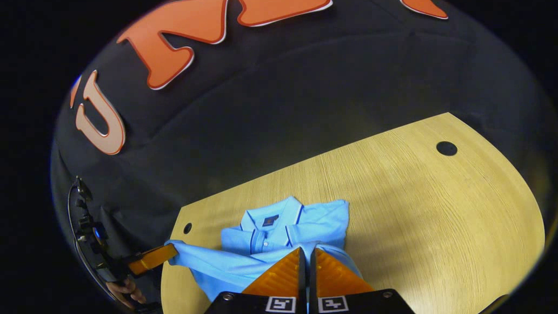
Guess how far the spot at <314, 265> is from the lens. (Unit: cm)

9.7 cm.

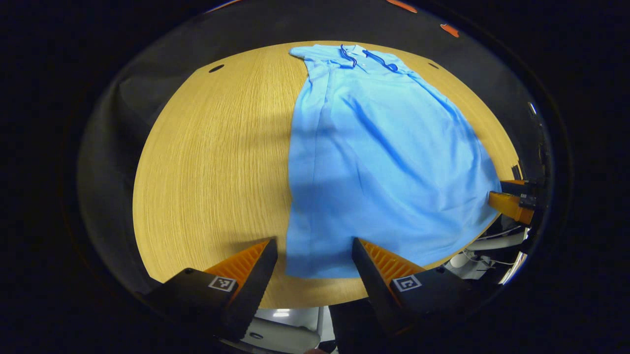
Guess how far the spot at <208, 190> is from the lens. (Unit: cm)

15.7 cm.

